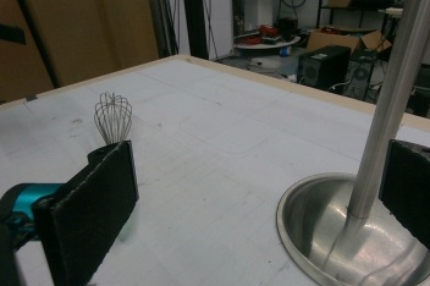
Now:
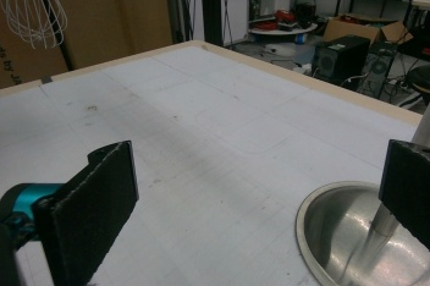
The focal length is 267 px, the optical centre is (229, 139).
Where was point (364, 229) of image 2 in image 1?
[340, 214]
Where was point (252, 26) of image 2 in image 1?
[237, 41]
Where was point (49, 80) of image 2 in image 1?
[34, 97]
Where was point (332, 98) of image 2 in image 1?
[311, 99]
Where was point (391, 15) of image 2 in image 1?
[369, 25]
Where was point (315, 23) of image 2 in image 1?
[298, 36]
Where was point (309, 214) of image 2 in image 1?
[290, 205]
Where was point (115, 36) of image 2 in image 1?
[102, 56]
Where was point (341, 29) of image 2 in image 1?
[323, 40]
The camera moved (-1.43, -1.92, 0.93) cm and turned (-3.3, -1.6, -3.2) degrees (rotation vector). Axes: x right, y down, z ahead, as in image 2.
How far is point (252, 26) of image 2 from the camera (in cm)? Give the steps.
In image 1: (237, 41)
Lens distortion: small
Without the rotation = (237, 41) rotated by (3.3, 1.6, 3.2) degrees = (251, 24)
Disparity in y = 24 − 26 = -2 px, too small to triangulate
Depth ≈ 290.2 cm
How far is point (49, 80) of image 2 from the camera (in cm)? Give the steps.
In image 1: (34, 97)
Lens distortion: small
Without the rotation = (34, 97) rotated by (3.3, 1.6, 3.2) degrees = (46, 71)
Disparity in y = 71 − 80 = -9 px, too small to triangulate
Depth ≈ 58.7 cm
